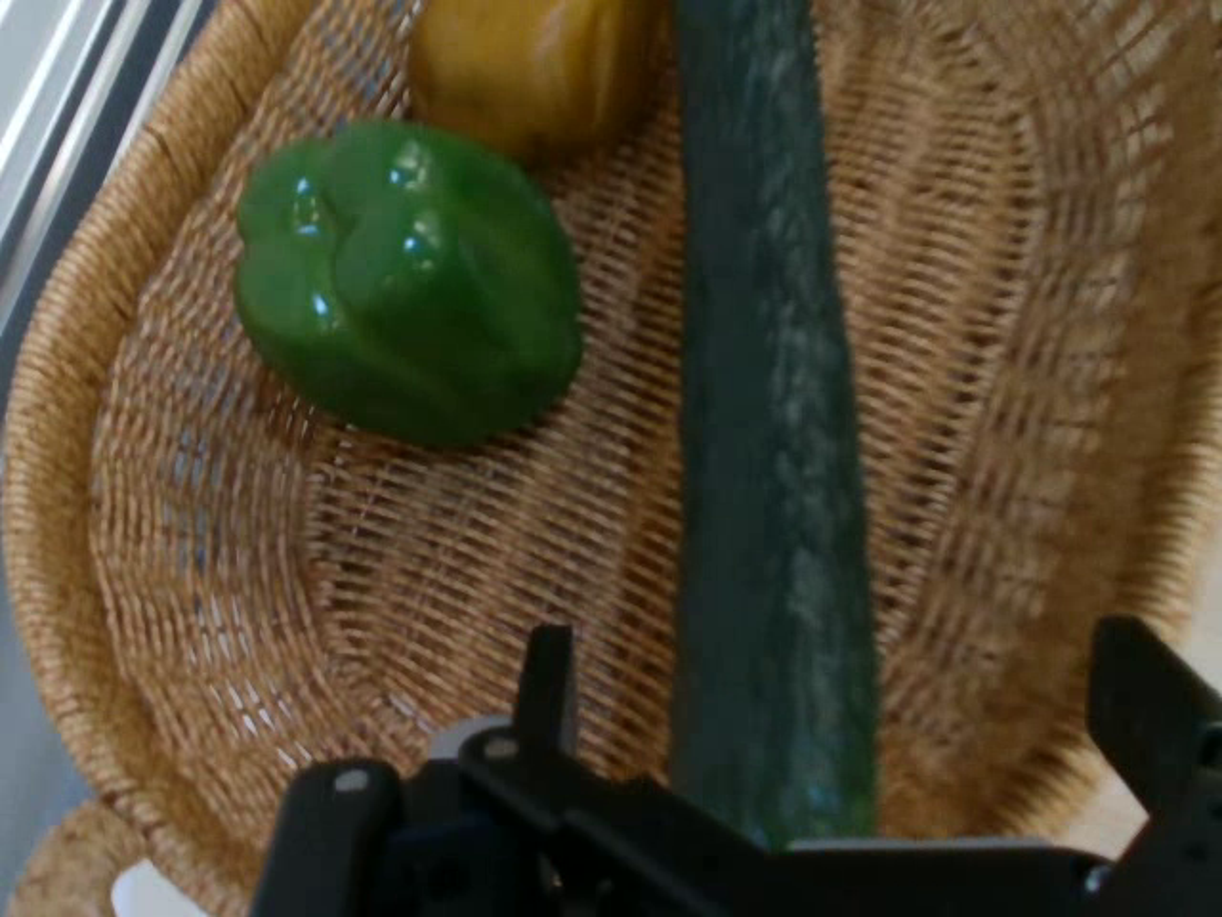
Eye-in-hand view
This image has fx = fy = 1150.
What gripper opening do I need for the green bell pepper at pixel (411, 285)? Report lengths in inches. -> Roughly 3.5 inches.
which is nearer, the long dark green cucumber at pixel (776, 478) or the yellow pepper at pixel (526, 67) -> The long dark green cucumber.
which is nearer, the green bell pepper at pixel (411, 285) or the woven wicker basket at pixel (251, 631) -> The green bell pepper.
